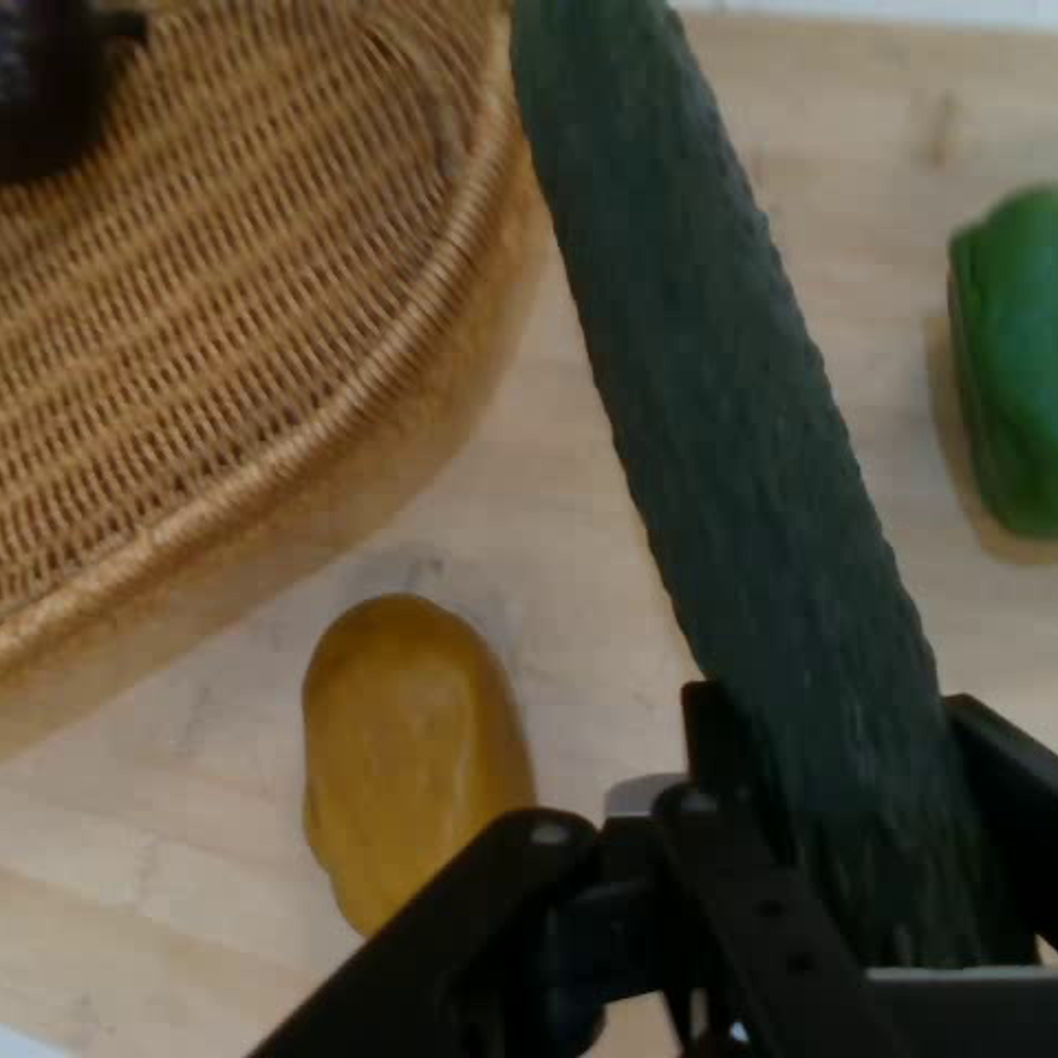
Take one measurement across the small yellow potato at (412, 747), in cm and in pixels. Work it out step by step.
Actual size ≈ 6.0 cm
Edges: (304, 798), (514, 700)
Size in pixels = √((514 - 304)² + (798 - 700)²) = 232 px
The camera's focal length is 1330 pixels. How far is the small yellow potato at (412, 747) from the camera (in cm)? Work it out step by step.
Distance = focal length × actual size / size in pixels = 1330 × 6.0 / 232 = 34.4 cm
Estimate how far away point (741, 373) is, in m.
0.171
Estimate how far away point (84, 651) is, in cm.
42.8
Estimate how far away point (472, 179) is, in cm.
32.9
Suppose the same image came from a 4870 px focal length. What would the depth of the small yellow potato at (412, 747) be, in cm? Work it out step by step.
Distance = focal length × actual size / size in pixels = 4870 × 6.0 / 232 = 125.9 cm
